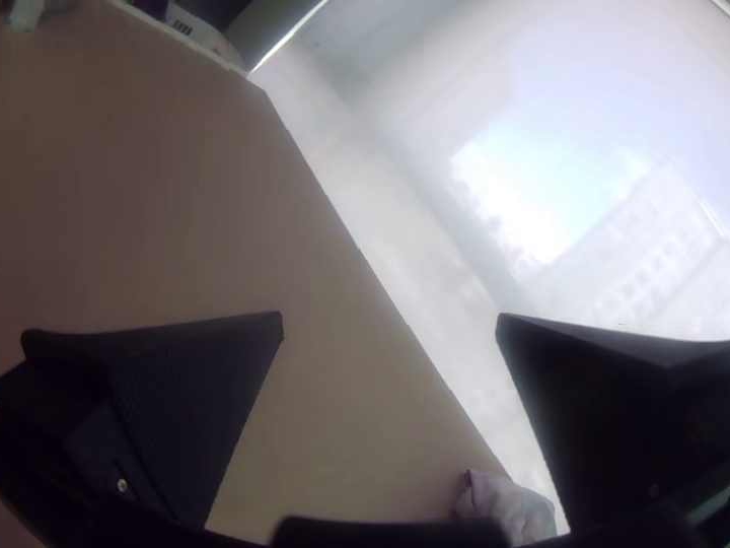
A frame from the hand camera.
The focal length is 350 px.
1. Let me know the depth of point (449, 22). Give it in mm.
782 millimetres
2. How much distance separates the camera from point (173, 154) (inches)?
15.3 inches
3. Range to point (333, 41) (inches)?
38.4 inches
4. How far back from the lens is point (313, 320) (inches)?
16.7 inches
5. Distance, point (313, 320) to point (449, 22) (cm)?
89.7 centimetres
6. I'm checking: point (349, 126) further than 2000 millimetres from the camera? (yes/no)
no
